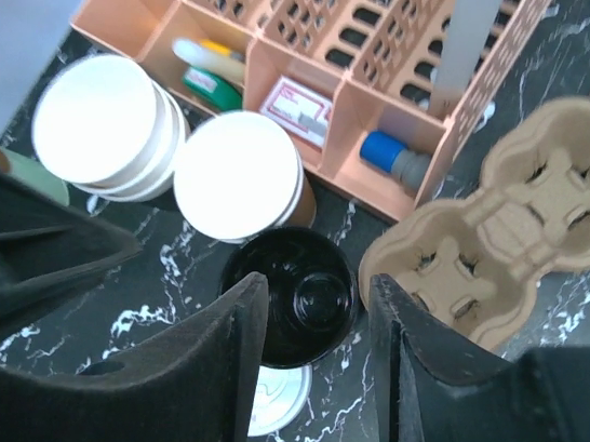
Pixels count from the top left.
Horizontally speaking, is the round white plastic lid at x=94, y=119 between the brown pulp cup carrier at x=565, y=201 and the left edge of the image?

yes

Would the brown pulp cup carrier have to move leftward in the image to sit directly above or below the round white plastic lid?

yes

A caption banner slides in from one edge of the photo. From which edge, top or bottom, must it come to cover the round white plastic lid before the brown pulp cup carrier?

top

